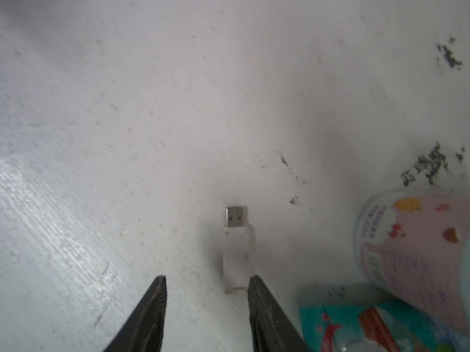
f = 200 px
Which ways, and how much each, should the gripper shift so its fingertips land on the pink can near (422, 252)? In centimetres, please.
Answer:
12.2 cm right; 0.0 cm up; 2.1 cm forward.
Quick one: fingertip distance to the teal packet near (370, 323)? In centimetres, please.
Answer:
12.2 cm.
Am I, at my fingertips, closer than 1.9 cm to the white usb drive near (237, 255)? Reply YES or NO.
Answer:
NO.
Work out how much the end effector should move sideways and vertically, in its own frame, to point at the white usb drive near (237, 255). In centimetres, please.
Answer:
2.0 cm right; 2.0 cm down.
